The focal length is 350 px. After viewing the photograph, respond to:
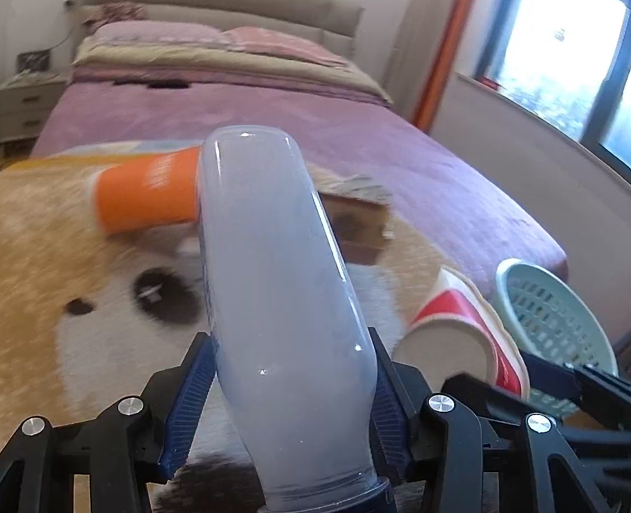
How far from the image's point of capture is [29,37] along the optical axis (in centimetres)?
123.8

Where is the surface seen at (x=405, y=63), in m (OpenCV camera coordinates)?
(0.741, -1.532, 2.381)

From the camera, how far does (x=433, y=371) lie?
14.0 cm

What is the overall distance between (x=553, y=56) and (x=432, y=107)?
1039 millimetres

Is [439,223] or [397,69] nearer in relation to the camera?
[439,223]

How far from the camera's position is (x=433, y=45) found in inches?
82.30

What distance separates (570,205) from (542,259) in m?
0.965

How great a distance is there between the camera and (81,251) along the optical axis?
21.8cm

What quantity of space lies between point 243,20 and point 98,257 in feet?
6.937

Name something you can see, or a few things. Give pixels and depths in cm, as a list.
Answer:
- bottle (283, 308): 8.8 cm

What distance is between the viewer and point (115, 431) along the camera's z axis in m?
0.058

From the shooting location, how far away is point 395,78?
8.225ft

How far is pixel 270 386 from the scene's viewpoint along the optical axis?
0.080 meters

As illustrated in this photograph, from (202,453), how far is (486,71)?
2709mm

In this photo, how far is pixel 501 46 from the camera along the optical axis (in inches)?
73.65

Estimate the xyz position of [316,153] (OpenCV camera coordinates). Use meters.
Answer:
(0.006, -0.308, 1.006)

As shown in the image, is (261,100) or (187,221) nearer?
(187,221)

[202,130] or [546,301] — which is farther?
[202,130]
